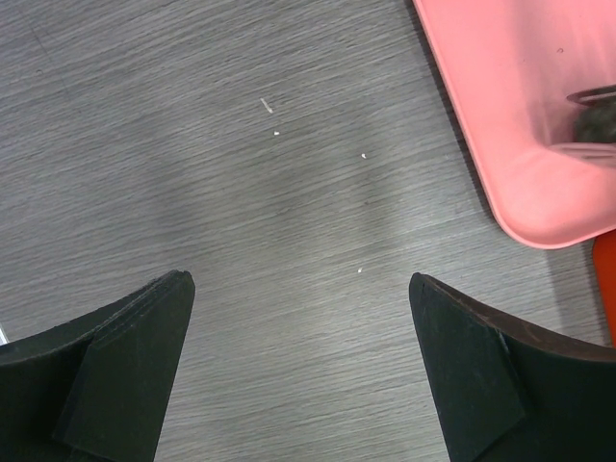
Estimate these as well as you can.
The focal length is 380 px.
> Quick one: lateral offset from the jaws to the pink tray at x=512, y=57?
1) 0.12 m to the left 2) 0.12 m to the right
2)
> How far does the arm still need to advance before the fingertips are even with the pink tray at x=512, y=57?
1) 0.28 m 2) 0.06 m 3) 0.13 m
3)
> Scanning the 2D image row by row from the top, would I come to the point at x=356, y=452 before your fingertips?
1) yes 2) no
2)
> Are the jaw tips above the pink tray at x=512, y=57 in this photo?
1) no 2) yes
1)
